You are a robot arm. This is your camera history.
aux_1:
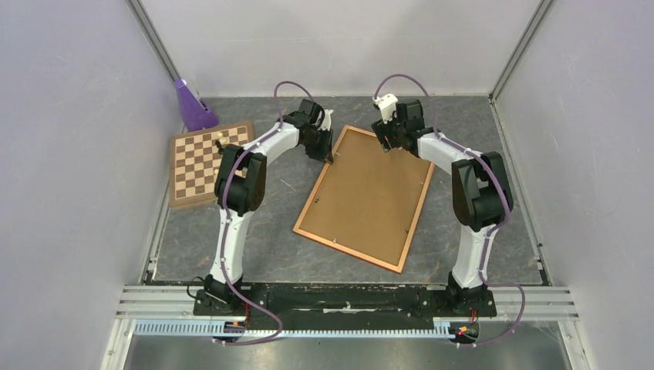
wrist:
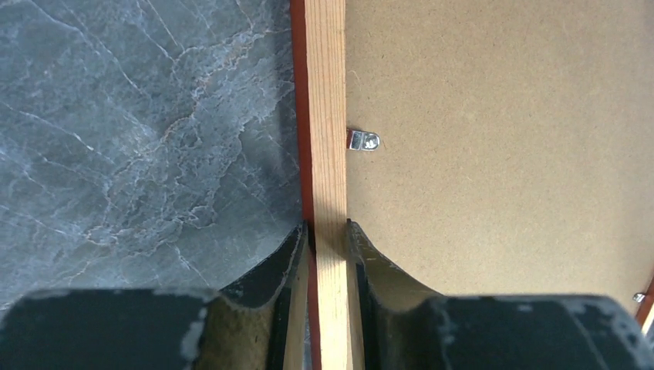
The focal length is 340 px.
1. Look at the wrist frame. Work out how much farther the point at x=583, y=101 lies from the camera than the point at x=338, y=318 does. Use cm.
3.1 centimeters farther.
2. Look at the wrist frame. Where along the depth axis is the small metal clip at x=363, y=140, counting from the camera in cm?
The small metal clip at x=363, y=140 sits about 14.7 centimeters away.
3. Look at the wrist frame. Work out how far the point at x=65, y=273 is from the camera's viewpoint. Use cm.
I'd say 12.5 centimeters.
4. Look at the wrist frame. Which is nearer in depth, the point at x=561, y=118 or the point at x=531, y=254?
The point at x=561, y=118 sits closer.
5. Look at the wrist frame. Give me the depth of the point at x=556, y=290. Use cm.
That's 25.0 centimeters.
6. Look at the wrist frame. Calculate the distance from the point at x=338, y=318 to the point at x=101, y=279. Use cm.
About 10.2 centimeters apart.
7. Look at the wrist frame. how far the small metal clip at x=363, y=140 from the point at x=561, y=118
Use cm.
Estimated: 12.5 centimeters.
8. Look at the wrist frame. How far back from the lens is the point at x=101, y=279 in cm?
The depth is 13.1 centimeters.
